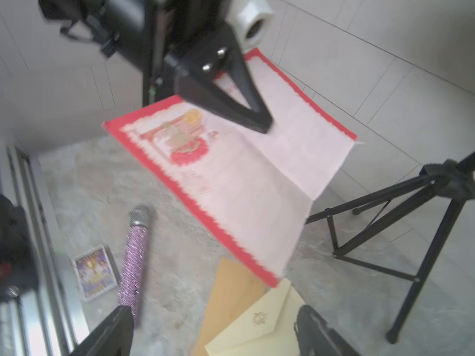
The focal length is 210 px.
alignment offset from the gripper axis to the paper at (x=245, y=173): right by 2.2 cm, then up by 3.6 cm
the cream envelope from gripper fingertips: 37.7 cm
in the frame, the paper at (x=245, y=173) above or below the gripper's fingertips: above
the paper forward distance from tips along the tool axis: 7.3 cm
